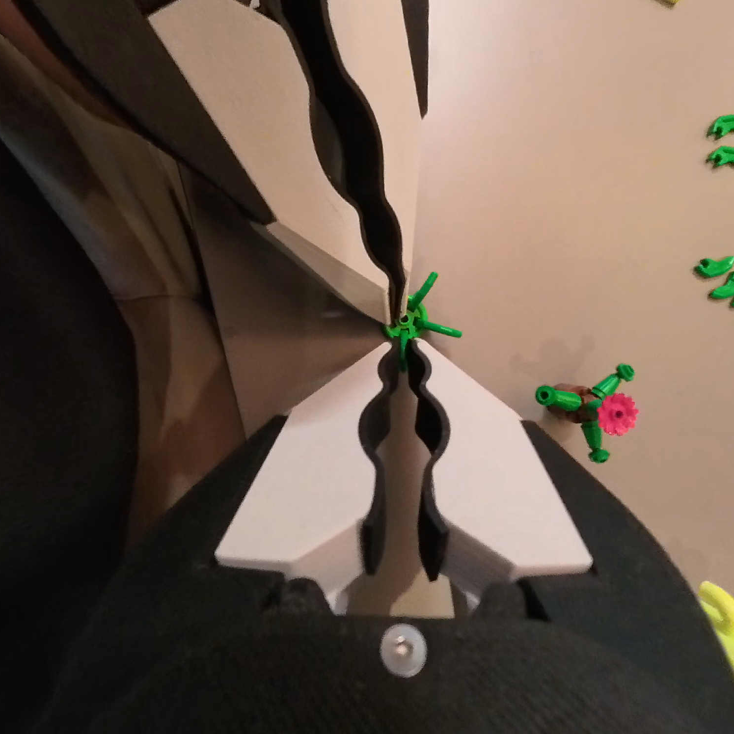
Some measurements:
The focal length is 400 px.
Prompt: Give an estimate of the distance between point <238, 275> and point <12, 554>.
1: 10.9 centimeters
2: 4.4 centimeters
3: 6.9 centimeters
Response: 1

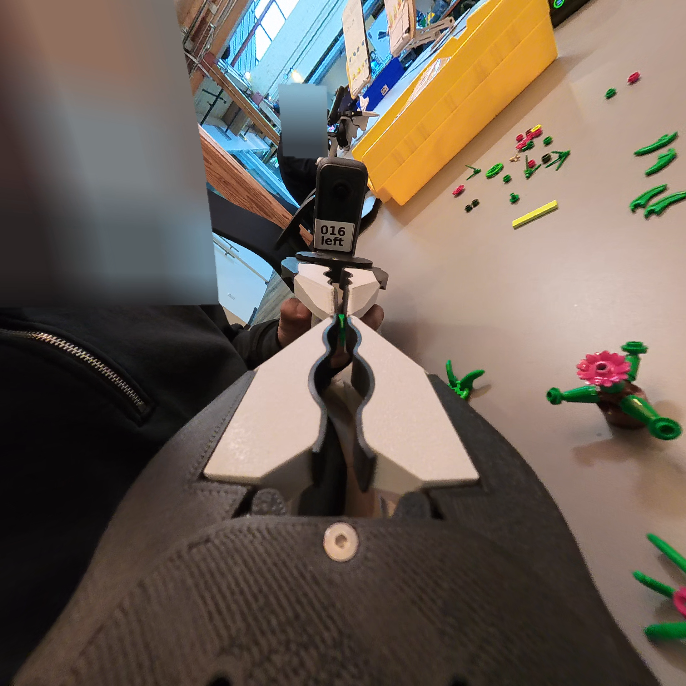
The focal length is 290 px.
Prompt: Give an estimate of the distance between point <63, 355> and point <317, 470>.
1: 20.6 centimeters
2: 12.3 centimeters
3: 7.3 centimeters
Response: 1

